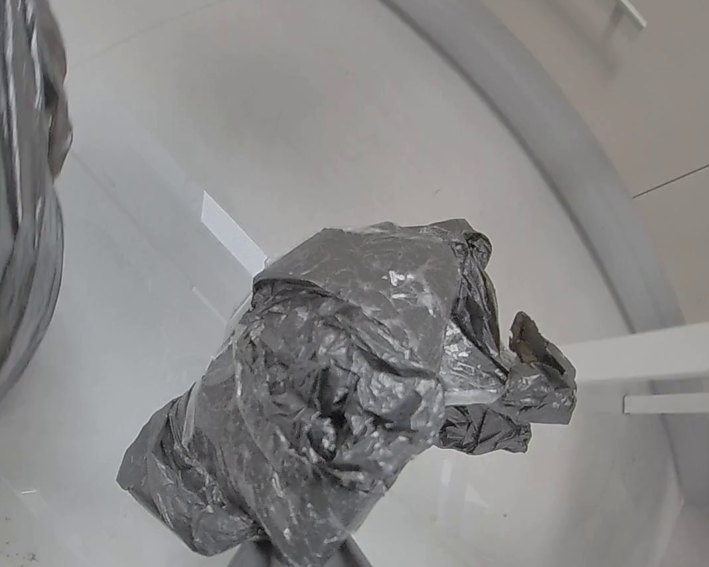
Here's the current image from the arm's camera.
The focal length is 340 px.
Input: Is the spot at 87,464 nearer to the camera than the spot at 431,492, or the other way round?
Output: Comparing the spot at 431,492 with the spot at 87,464, the nearer to the camera is the spot at 87,464.
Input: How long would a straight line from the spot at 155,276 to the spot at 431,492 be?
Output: The distance from the spot at 155,276 to the spot at 431,492 is 12 inches.
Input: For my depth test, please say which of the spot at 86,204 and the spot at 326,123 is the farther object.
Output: Comparing the spot at 326,123 and the spot at 86,204, the more distant object is the spot at 326,123.
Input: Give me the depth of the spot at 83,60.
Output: The spot at 83,60 sits 9 inches from the camera.
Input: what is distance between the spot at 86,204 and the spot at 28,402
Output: Between the spot at 86,204 and the spot at 28,402, the distance is 6 inches.
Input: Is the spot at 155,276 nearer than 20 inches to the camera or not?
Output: Yes
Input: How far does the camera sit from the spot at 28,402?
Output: Seen from the camera, the spot at 28,402 lies at a depth of 6 inches.
